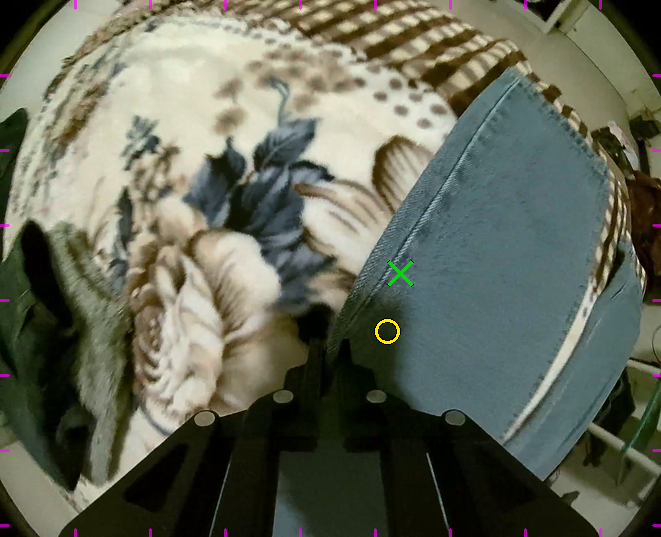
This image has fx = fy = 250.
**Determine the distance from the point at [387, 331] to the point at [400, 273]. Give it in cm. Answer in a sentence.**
That's roughly 3 centimeters.

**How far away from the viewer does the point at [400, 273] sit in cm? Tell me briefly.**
13 centimeters or so.

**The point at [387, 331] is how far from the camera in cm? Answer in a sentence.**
The point at [387, 331] sits about 13 centimeters away.

